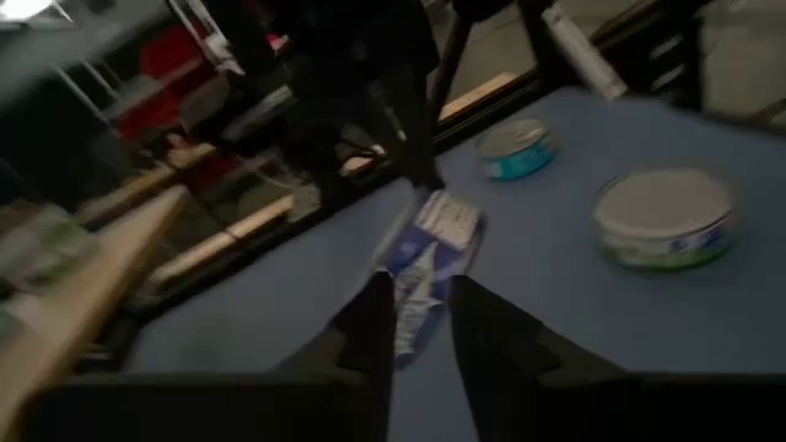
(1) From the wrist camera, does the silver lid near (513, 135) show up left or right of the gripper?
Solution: right
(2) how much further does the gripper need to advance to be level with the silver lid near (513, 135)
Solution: 0.364 meters
